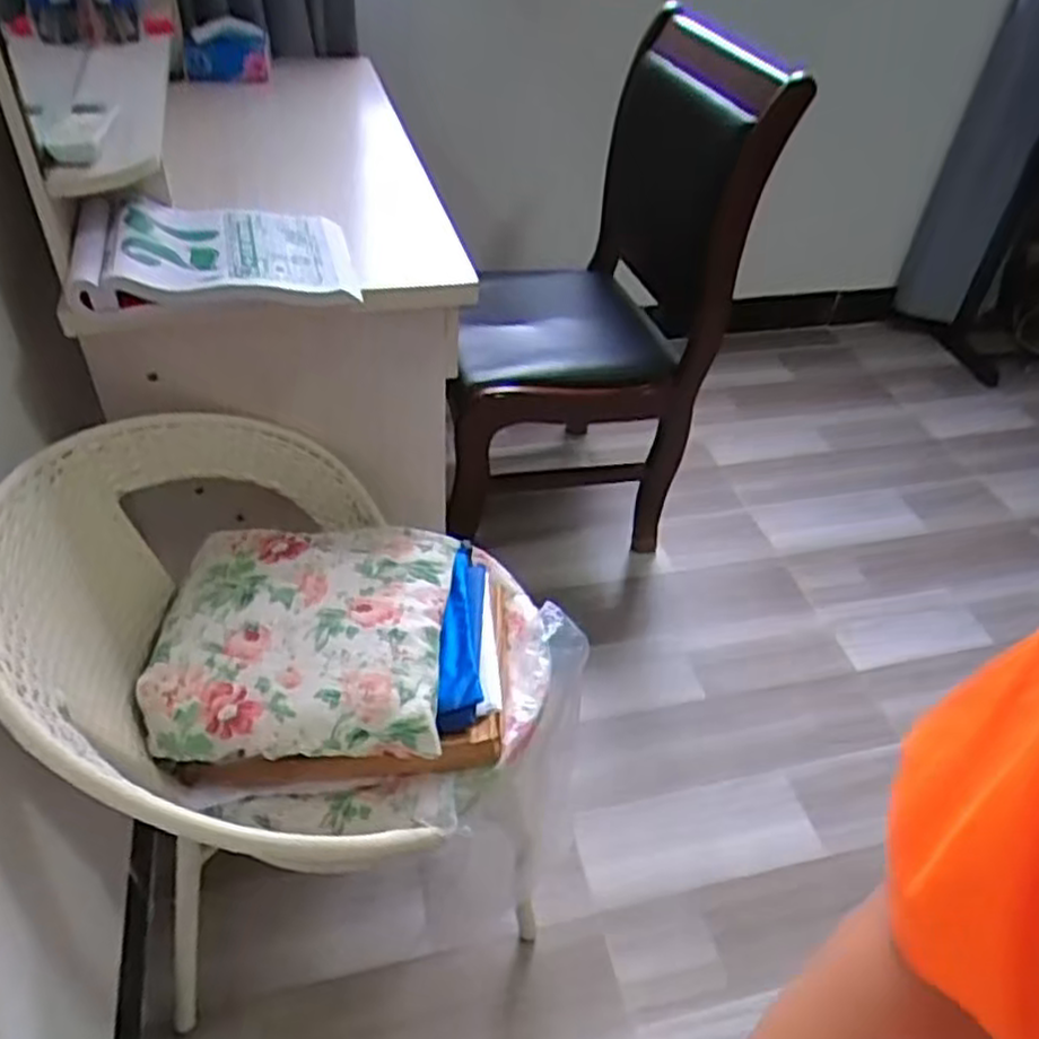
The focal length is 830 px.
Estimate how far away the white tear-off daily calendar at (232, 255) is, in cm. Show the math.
Endpoints: (70, 253), (350, 255)
Actual span ~ 29.5 cm
Span in the image = sqrt((350 - 70)**2 + (255 - 253)**2) = 280 px
Distance = focal length * actual span / span in the image = 830 * 29.5 / 280 = 87.4 cm
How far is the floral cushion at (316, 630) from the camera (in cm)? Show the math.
Endpoints: (135, 683), (438, 683)
Actual span ~ 31.3 cm
Span in the image = 438 - 135 = 303 px
Distance = focal length * actual span / span in the image = 830 * 31.3 / 303 = 85.7 cm
